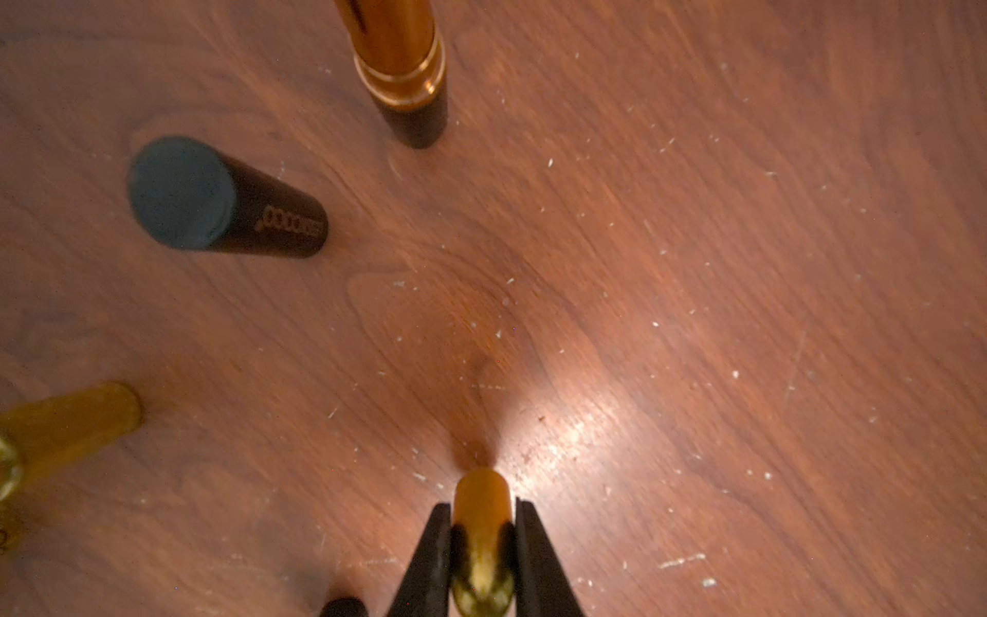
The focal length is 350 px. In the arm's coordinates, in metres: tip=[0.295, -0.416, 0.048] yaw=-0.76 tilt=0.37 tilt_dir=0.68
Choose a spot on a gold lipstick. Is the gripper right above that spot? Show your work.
Gold lipstick: at (399, 50)
Spot straight below the gripper: (486, 513)
Gap right in the image ≈ -0.018 m
Gap up in the image ≈ 0.102 m
Image right, in the arm's axes = (cos(yaw), sin(yaw)) = (cos(-0.76), sin(-0.76)) = (0.725, -0.689)
Image up, in the arm's axes = (-sin(yaw), cos(yaw)) = (0.689, 0.725)
Move = gap right × image right + gap up × image up = -0.018 × (0.725, -0.689) + 0.102 × (0.689, 0.725) = (0.057, 0.086) m
Goal = tip + move = (0.295, -0.416) + (0.057, 0.086) = (0.352, -0.330) m
Length of the move = √(0.057² + 0.086²) = 0.103 m
Lined up (within 0.02 m)? 0.103 ≥ 0.02, so no
